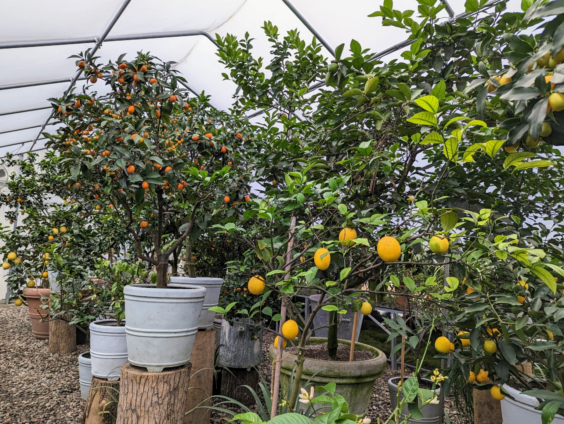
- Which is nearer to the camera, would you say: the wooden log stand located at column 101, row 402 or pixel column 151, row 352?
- Pixel column 151, row 352
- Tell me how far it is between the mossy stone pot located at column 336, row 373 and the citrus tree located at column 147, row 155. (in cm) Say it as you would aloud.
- One hundred forty-three centimetres
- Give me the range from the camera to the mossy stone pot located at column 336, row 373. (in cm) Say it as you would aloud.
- Two hundred twenty-one centimetres
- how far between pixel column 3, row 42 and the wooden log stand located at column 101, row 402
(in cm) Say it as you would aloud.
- Three hundred ten centimetres
